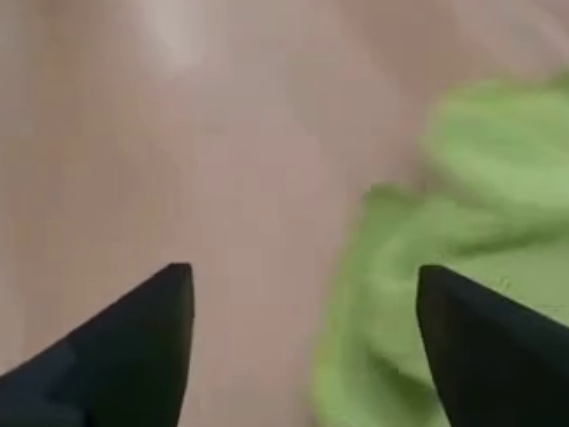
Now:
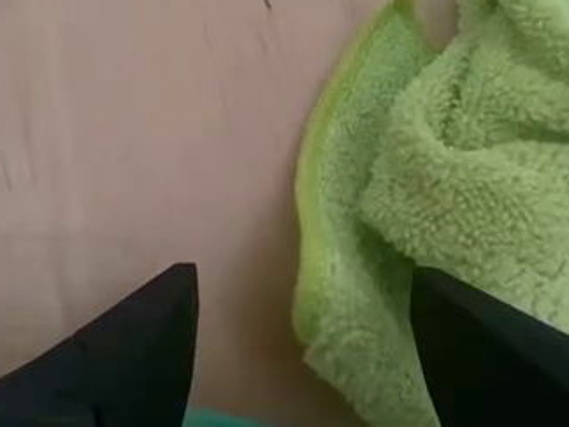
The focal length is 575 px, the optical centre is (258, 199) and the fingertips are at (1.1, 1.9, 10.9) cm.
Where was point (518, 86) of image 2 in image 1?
[458, 225]
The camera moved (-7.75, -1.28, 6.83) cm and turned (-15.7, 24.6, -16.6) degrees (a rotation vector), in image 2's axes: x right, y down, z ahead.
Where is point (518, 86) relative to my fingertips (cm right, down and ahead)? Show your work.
Match in image 1: (458, 225)
Lens distortion: small
Without the rotation = (458, 225) rotated by (15.7, -24.6, 16.6) degrees = (214, 87)
Disparity in x = 214 - 518 = -304 px
Pixels from centre = 214 - 258 = -44 px
Depth = (focal length · move right - pixels from centre · move ahead) / disparity = (575 · (-7.75) - (-44) · 6.83) / (-304) = (-4456.25 - (-300.52)) / (-304) = -4155.73 / (-304) = 13.7 cm
Right of the camera = (x - centre x) · depth / focal length = (518 - 258) · 13.7 / 575 = 6.2 cm
Down from the camera = (y - centre y) · depth / focal length = (86 - 199) · 13.7 / 575 = -2.7 cm
From the fingertips = (right, down, depth) - fingertips = (6.2, -2.7, 13.7) - (1.1, 1.9, 10.9) = (5.1, -4.6, 2.8) cm
Is that point where the fingertips would close? no
